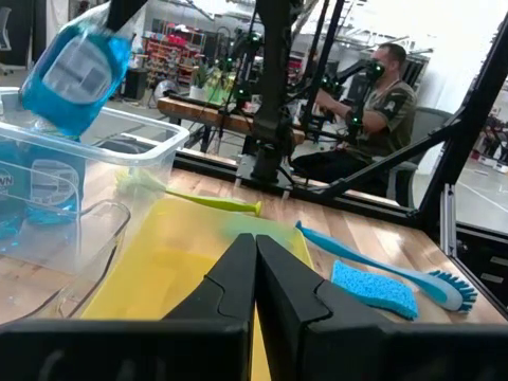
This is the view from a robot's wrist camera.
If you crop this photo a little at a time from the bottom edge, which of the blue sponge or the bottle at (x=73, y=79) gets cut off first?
the blue sponge
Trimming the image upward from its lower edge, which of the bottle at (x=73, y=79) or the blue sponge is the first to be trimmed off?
the blue sponge
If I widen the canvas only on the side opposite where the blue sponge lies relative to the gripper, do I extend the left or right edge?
left
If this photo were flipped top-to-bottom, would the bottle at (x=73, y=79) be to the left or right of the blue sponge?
left
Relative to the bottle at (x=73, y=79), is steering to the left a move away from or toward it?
toward
